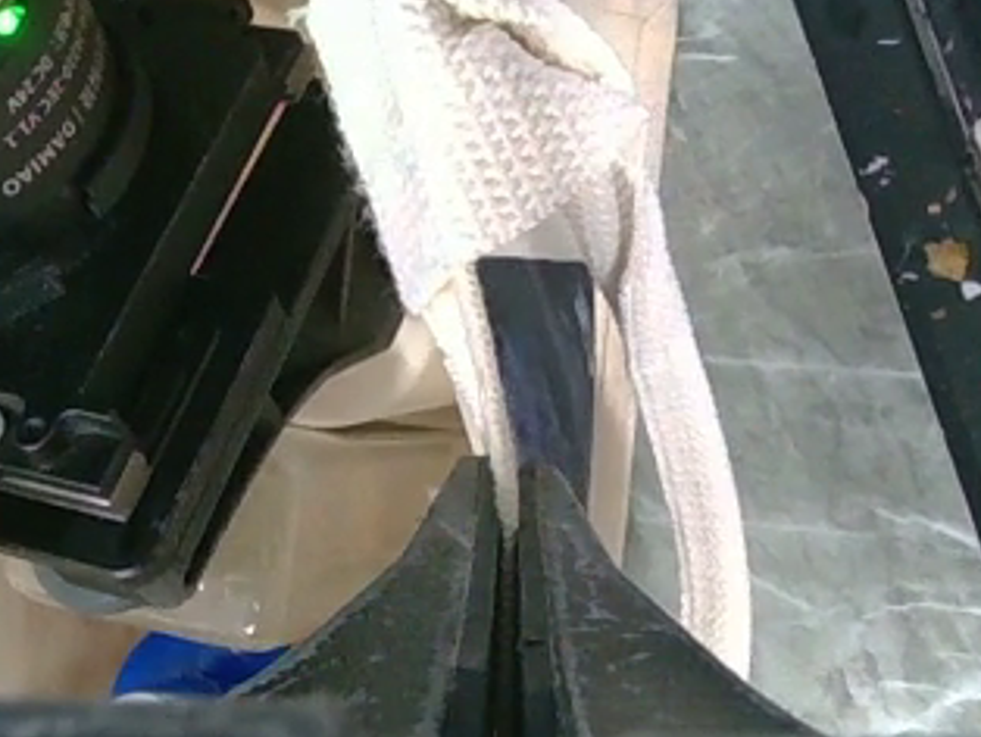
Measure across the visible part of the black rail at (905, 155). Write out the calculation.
Actual size ≈ 3.6 cm
Edge pixels: (853, 174), (963, 136)
Apparent size = sqrt((963 - 853)^2 + (174 - 136)^2) = 116 px
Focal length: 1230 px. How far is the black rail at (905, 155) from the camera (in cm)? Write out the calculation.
Depth = focal length * actual size / apparent size = 1230 * 3.6 / 116 = 38.2 cm
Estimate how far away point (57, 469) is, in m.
0.169
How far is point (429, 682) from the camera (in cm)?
8.4
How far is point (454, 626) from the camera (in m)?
0.094
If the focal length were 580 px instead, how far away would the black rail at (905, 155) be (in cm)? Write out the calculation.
Depth = focal length * actual size / apparent size = 580 * 3.6 / 116 = 18.0 cm
